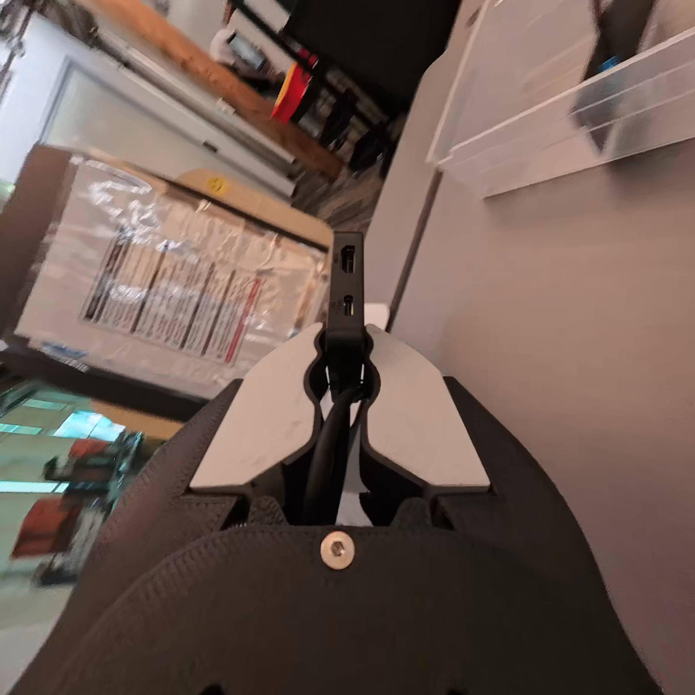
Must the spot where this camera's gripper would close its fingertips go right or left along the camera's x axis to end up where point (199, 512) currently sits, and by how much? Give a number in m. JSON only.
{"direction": "left", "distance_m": 0.030}

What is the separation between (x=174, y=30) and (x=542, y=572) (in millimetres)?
3340

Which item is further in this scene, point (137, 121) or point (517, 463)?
point (137, 121)

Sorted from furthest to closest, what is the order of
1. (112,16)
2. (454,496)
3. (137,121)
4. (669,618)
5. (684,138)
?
1. (137,121)
2. (112,16)
3. (684,138)
4. (669,618)
5. (454,496)

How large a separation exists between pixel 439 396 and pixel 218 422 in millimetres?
63

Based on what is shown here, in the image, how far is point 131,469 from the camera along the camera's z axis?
3963 mm

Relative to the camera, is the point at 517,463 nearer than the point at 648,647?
Yes

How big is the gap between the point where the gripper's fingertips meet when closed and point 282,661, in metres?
0.12

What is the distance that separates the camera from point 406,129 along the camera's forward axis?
0.64 m

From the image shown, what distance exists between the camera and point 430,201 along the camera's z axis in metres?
0.49

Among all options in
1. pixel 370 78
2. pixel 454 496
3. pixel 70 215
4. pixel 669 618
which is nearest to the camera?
pixel 454 496

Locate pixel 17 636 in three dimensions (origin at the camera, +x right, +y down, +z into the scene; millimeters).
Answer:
(-2188, 1915, 1931)

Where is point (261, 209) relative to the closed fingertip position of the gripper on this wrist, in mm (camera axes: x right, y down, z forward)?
(-116, -176, 249)

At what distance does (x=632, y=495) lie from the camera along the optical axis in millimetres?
207

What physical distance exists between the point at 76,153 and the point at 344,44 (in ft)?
2.37

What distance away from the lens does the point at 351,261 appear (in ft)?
0.38

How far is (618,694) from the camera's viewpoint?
0.122ft

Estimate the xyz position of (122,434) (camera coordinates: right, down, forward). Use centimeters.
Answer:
(-361.3, 139.0, 467.6)

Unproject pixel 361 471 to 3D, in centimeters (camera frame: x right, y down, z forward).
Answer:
(0.4, 3.3, 7.9)

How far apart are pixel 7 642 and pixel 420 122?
142.38 inches

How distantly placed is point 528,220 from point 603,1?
0.19 meters

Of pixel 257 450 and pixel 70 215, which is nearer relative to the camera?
pixel 257 450

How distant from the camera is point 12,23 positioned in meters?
2.46

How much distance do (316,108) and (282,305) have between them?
2.79 meters

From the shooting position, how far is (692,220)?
226 millimetres

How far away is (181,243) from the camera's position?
367mm

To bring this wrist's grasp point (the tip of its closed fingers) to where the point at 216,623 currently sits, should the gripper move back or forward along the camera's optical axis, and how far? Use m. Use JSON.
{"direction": "back", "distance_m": 0.102}
